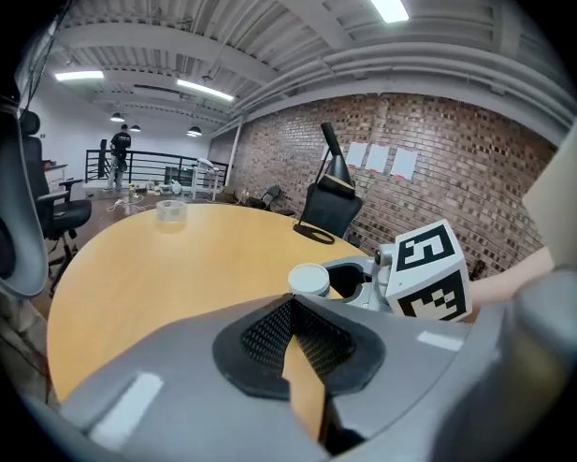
Prompt: Estimate the camera's range to the round yellow table near column 162, row 262. [inches] Just the number.
Response: 9.9

Prompt: What's the depth to the spot at pixel column 221, row 158? [inches] Just the number.
Response: 175.4

Prompt: Relative to the camera, is the spot at pixel column 341, row 324 farther off than the spot at pixel column 265, row 184? (yes/no)
Response: No

Prompt: The spot at pixel column 331, row 197 and the spot at pixel column 205, row 310: which is further from the camera?
Response: spot at pixel column 331, row 197

Prompt: How much distance separates the camera from the spot at pixel column 268, row 196? [inches] Just the number.
Response: 98.5

Prompt: distance from camera to the spot at pixel column 396, row 256? [inches] Just the number.
Response: 5.2

